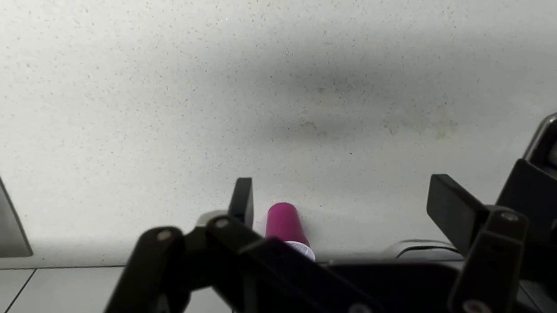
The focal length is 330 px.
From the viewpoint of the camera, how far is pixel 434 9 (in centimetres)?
46.3

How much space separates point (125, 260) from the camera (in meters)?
0.678

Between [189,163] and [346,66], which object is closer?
[346,66]

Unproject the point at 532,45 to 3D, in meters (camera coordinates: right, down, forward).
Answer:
(0.391, -0.171, 0.501)

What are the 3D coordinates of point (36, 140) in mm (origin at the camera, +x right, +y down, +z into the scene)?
(-390, -26, 527)

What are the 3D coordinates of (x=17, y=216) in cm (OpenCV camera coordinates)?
(-48.0, 11.0, 60.3)

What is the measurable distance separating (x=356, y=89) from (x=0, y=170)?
1.992 ft

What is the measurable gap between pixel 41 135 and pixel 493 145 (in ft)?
2.534

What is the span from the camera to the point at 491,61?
50.9 cm

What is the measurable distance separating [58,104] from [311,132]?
1.305 ft

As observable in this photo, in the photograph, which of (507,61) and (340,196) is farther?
(340,196)

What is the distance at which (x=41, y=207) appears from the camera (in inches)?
23.42

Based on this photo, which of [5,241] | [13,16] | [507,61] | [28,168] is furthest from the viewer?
[5,241]

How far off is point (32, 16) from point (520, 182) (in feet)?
2.725

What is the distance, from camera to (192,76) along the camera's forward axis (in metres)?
0.491

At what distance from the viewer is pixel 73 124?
51.7 centimetres

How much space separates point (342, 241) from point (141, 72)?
50.1 cm

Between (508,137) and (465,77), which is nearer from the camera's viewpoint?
(465,77)

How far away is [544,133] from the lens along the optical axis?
57.4 cm

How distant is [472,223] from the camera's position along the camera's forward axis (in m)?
0.122

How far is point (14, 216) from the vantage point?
601mm

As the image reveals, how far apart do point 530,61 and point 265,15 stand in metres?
0.424

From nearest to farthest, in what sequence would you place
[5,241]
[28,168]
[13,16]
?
[13,16], [28,168], [5,241]
